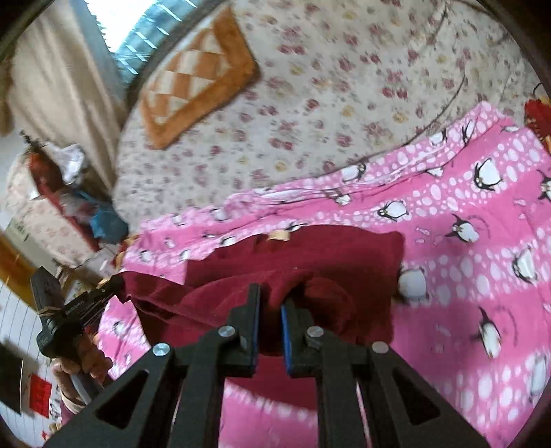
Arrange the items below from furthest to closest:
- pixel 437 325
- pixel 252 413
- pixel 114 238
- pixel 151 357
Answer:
pixel 114 238
pixel 252 413
pixel 437 325
pixel 151 357

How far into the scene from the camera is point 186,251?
24.52 inches

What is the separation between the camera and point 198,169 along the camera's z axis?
540mm

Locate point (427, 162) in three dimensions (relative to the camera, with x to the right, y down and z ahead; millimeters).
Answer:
(269, -122, 261)

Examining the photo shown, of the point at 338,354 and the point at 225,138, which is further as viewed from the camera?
the point at 225,138

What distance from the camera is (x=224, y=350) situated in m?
0.07

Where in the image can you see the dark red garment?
[327,252]

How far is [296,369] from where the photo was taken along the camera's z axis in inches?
2.53

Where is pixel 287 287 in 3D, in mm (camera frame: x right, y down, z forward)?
(11, 27, 110)

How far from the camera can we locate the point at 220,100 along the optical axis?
40.7 cm

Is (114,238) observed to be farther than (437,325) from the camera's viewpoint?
Yes

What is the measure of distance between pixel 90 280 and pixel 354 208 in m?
1.85

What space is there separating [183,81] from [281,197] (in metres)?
0.40

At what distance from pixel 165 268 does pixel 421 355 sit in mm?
695

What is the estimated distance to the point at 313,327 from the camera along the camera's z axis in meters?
0.08

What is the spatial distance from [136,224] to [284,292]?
976mm

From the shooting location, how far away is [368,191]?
1.115 ft

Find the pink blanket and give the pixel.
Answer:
(465, 276)

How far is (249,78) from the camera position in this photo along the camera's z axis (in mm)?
361
